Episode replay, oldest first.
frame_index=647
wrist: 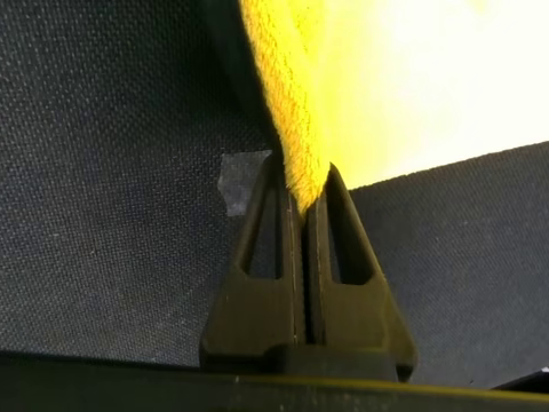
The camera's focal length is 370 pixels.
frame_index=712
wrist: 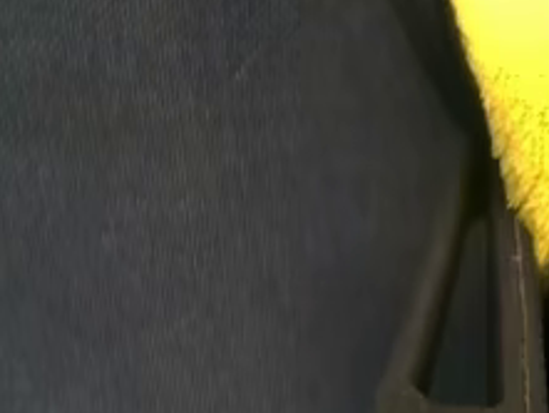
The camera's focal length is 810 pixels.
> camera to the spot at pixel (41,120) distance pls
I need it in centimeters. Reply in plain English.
Roughly 21.8 cm from the viewpoint.
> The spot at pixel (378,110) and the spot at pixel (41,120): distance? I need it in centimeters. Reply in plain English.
About 8.6 cm apart.
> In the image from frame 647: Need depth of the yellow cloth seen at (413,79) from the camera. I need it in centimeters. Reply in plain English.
I'd estimate 13.0 cm.
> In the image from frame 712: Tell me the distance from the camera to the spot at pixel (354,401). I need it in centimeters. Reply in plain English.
Around 23.9 cm.
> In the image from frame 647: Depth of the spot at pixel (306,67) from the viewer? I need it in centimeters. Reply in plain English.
It's 9.4 cm away.
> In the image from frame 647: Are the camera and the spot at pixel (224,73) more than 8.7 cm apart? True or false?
true
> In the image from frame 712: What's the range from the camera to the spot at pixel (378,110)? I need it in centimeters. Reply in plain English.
The spot at pixel (378,110) sits about 22.0 cm away.
